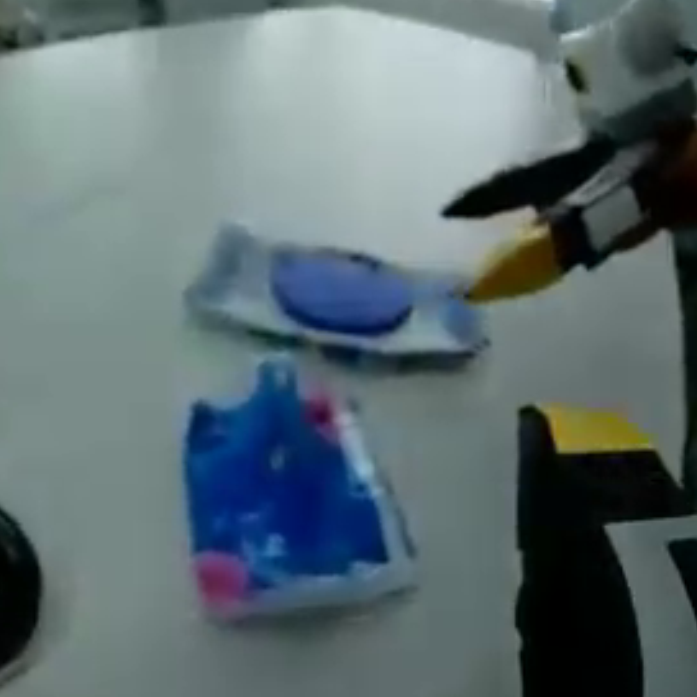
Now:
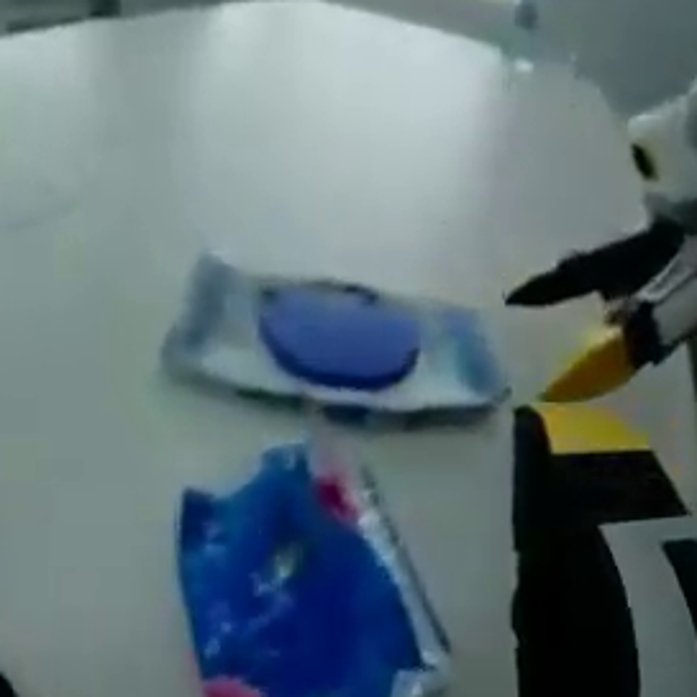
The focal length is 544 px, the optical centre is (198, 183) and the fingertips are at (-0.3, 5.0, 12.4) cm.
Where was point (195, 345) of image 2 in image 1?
[213, 294]
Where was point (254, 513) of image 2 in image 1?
[252, 423]
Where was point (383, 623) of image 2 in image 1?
[356, 524]
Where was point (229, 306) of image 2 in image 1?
[245, 265]
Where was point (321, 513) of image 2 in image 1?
[307, 428]
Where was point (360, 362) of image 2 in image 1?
[357, 313]
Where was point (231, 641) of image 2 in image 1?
[223, 525]
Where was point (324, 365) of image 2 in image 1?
[325, 314]
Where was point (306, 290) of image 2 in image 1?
[315, 257]
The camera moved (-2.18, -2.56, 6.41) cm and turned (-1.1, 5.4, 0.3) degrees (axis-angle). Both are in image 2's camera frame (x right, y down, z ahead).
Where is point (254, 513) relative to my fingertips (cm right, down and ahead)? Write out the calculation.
Same point in image 1: (252, 423)
Lens distortion: too large to triangulate
Depth by eye: about 21.1 cm
Right of the camera: about 2.5 cm
Down from the camera: about 14.8 cm
Offset = (right, down, depth) - fingertips = (2.5, 14.8, 21.1) - (-0.3, 5.0, 12.4) = (2.8, 9.8, 8.7) cm
Is that point where the fingertips would close? no
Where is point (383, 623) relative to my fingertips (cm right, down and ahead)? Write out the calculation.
Same point in image 1: (356, 524)
Lens distortion: too large to triangulate
Depth by eye: about 16.2 cm
Right of the camera: about 7.7 cm
Down from the camera: about 18.5 cm
Offset = (right, down, depth) - fingertips = (7.7, 18.5, 16.2) - (-0.3, 5.0, 12.4) = (8.0, 13.5, 3.8) cm
Is that point where the fingertips would close? no
